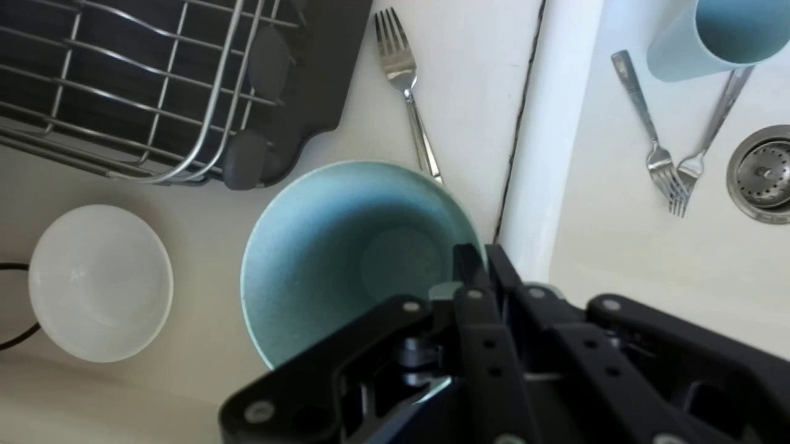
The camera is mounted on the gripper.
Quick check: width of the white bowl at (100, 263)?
131 mm
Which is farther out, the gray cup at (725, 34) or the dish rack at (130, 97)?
the gray cup
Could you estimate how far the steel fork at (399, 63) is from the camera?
371 mm
